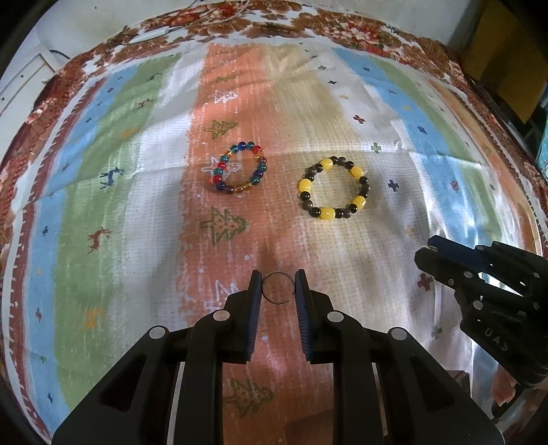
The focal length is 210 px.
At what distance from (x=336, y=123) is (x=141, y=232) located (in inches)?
10.34

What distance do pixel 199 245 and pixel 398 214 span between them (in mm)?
203

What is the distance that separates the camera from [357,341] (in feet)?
0.202

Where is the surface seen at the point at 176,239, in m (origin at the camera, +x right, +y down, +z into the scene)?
(-0.090, 0.012, 0.171)

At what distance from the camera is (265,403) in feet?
0.404

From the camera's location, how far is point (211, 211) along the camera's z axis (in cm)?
18.7

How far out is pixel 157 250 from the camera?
0.540ft

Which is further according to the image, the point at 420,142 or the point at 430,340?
the point at 420,142

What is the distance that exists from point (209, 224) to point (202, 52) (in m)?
0.417

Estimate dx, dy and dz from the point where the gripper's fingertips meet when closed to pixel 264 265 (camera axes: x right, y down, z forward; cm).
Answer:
(-1.1, -0.2, 4.2)

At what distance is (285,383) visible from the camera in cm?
13.2

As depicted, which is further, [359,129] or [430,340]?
[359,129]

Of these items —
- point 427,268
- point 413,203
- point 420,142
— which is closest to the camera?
point 427,268

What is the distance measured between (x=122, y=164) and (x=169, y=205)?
0.103m

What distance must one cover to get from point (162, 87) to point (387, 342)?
0.431 m

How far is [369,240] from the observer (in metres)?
0.190

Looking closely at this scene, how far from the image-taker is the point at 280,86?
0.284 m

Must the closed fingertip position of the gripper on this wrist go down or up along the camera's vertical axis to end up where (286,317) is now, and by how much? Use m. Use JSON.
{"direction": "down", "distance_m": 0.038}

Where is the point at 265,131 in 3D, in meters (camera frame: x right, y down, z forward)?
(-0.015, -0.113, 0.234)

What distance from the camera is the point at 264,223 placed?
18.8 centimetres

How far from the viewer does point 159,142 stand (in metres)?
0.216

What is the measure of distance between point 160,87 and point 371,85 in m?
0.397

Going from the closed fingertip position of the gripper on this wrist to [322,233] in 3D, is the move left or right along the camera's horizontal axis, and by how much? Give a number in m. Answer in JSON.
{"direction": "right", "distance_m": 0.041}

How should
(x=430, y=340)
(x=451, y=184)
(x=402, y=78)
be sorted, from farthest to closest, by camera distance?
(x=402, y=78)
(x=451, y=184)
(x=430, y=340)

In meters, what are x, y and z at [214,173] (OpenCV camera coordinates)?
(-0.064, -0.054, 0.205)

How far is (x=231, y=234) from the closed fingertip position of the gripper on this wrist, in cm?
6.9

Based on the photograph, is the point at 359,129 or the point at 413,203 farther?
the point at 359,129
